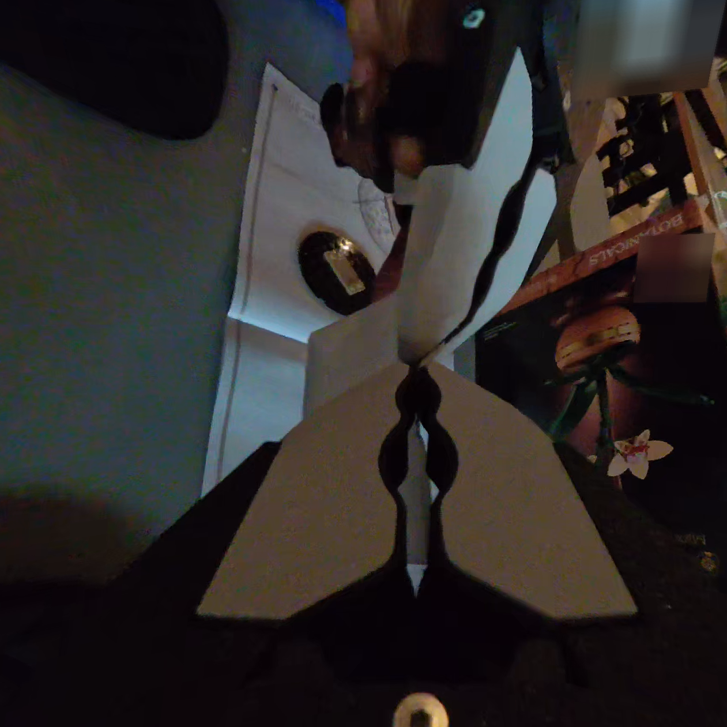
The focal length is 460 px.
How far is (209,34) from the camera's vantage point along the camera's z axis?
30.9 cm

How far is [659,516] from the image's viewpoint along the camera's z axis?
237 millimetres

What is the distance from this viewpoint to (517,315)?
378mm

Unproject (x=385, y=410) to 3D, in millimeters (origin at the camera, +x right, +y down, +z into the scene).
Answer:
(6, 11, 103)

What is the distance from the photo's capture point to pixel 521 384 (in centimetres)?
34.9

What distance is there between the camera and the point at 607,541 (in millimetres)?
67

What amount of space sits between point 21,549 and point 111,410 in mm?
61

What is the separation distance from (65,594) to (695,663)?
0.204 m

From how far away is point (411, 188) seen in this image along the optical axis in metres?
0.152

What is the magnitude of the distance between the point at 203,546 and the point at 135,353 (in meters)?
0.182

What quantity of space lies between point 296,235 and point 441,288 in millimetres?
205

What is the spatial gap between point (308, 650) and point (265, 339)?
231 millimetres

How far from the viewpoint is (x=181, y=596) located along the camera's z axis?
67mm

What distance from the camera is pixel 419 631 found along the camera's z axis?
268 millimetres

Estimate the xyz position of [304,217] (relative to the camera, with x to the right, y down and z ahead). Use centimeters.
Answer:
(-3.5, -9.6, 32.7)

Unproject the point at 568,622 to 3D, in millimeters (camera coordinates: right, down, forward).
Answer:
(28, 35, 57)

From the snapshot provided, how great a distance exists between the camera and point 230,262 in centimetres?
28.1

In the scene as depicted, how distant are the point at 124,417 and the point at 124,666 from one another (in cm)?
18.0
